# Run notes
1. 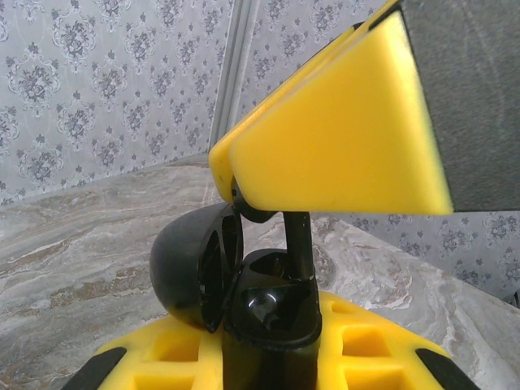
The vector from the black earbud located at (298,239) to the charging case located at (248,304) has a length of 0.8 in.
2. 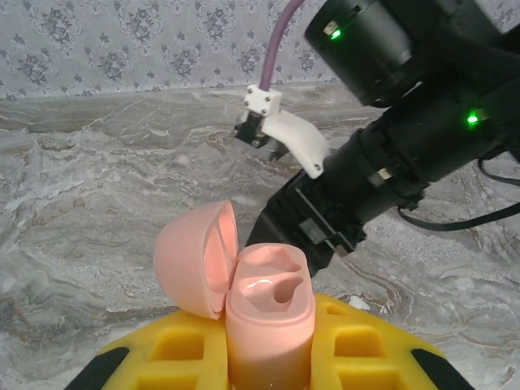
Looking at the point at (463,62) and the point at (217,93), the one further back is the point at (217,93).
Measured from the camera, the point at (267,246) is 3.8 in away.
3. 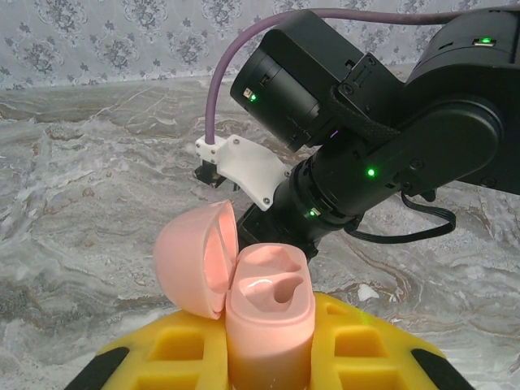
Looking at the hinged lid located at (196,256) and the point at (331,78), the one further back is the point at (331,78).
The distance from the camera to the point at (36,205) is 14.6 in.
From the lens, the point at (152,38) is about 20.2 in away.
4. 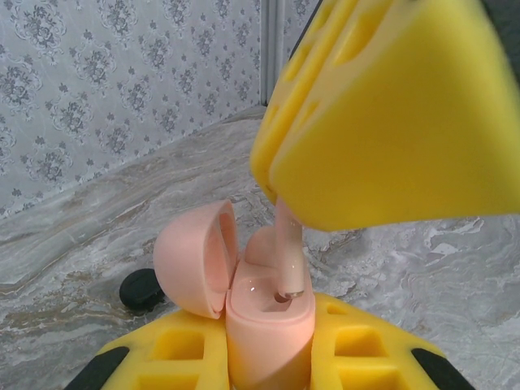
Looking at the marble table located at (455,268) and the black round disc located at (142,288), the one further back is the marble table.
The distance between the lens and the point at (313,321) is 2.6 in.
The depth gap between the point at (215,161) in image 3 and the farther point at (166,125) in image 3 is 8.3 in.
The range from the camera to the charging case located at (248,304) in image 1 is 2.7 in.
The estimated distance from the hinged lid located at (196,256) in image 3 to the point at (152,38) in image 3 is 21.5 in.
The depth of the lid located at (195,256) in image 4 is 2.5 in.
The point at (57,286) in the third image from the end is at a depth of 12.5 in.
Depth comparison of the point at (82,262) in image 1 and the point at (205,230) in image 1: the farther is the point at (82,262) in image 1.
